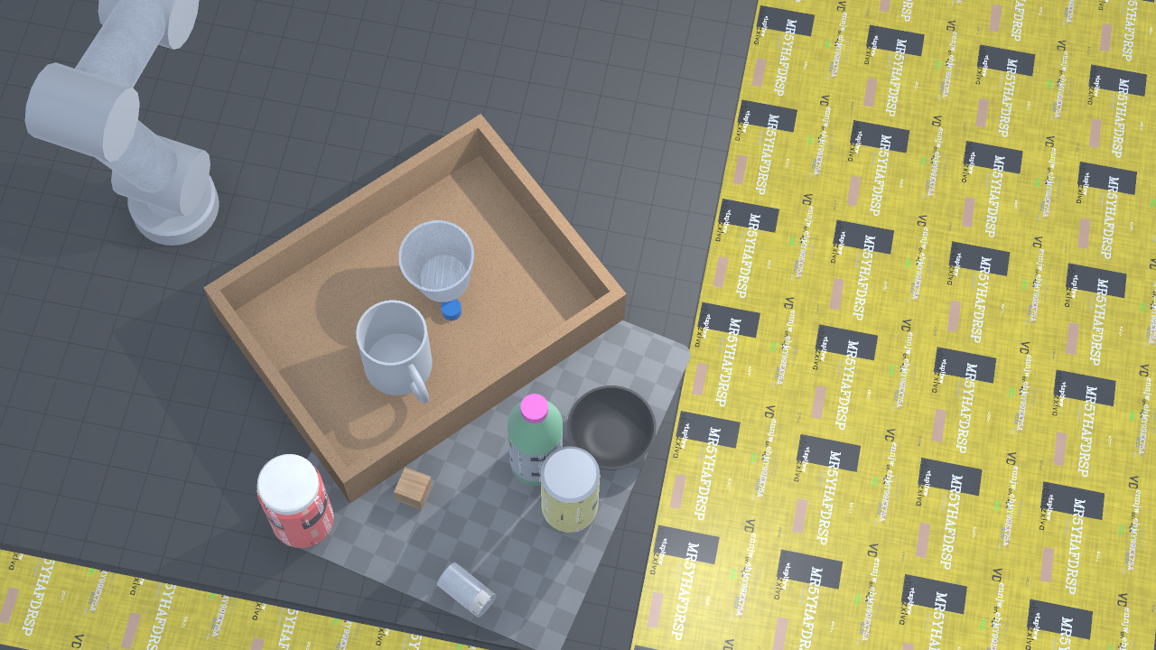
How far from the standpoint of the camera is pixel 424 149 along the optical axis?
7.569 ft

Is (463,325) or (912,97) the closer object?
(463,325)

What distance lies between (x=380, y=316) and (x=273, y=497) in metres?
0.275

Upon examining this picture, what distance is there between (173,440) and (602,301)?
53.4 centimetres

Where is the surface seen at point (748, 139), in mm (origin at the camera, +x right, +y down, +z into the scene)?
(290, -316, 3220)

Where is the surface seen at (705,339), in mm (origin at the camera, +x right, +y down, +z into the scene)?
(208, 24, 3075)

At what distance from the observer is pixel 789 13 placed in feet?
10.888

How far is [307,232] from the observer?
226.2cm

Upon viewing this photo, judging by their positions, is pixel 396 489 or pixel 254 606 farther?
pixel 254 606

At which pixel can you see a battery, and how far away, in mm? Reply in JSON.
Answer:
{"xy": [466, 589], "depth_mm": 2136}

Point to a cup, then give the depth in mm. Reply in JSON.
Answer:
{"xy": [437, 259], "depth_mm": 2303}

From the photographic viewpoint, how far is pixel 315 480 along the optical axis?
81.65 inches

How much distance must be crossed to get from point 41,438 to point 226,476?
0.227 m

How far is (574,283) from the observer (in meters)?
2.317

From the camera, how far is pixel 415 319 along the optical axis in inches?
87.39

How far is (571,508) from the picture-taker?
210.8 centimetres

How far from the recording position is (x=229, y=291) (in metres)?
2.250

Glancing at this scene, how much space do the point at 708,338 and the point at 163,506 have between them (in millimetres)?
1130

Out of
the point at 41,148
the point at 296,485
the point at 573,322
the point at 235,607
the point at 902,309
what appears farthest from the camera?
the point at 902,309
